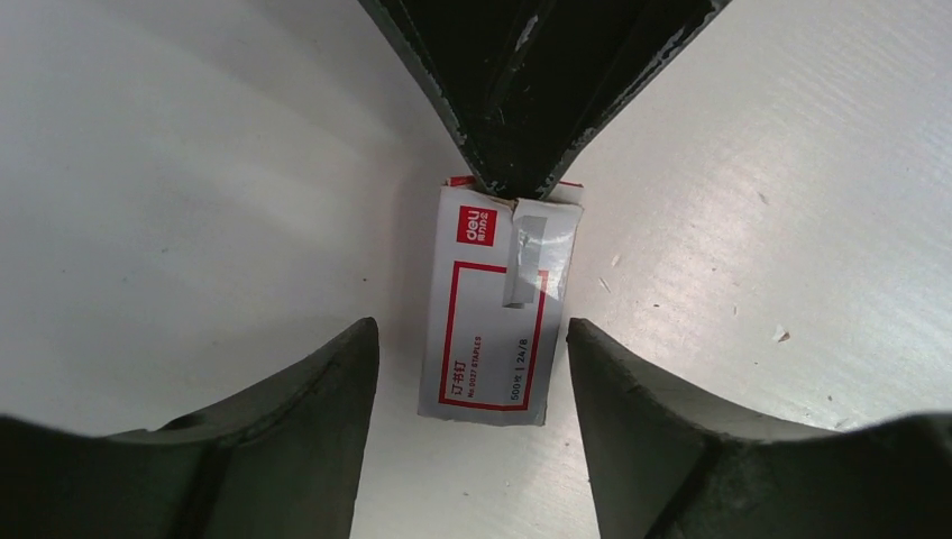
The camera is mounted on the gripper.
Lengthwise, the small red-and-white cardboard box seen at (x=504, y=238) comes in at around 0.06 m.
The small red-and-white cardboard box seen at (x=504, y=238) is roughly 0.04 m across.
